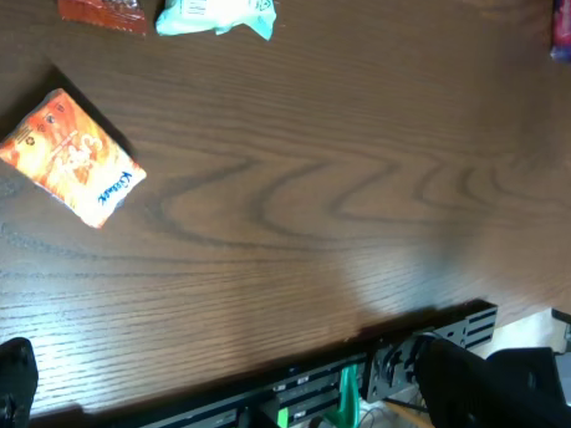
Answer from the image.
Determine the lateral and vertical displacement of the end effector required to align it with the orange box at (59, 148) in the gripper frame. A rough figure will do.
97 mm left and 6 mm up
Guess how far the orange box is from the lens. A rough figure will do.
233 mm
